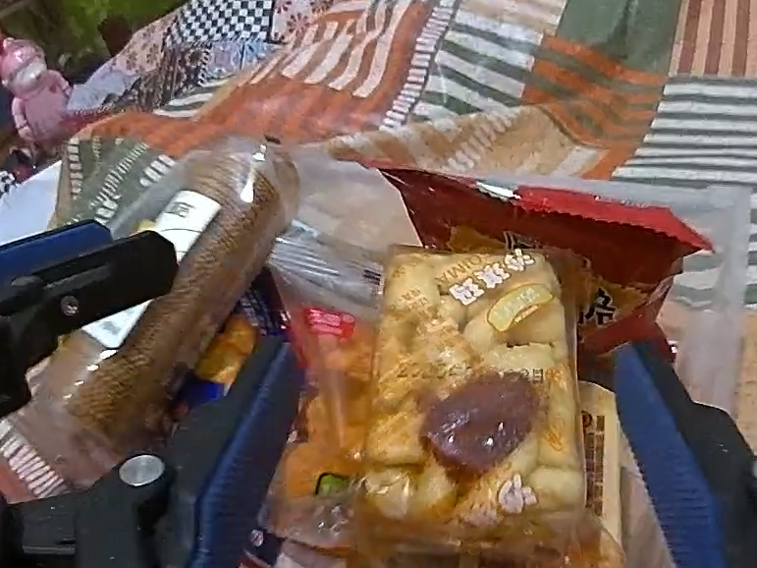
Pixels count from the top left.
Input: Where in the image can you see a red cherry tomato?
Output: This photo doesn't show any red cherry tomato.
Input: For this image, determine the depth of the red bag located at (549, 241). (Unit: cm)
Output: The photo places the red bag located at (549, 241) at a depth of 15.3 cm.
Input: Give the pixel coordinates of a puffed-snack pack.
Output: (471, 397)
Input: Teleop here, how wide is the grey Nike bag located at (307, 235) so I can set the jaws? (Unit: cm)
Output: No grey Nike bag in view, so I can't say.
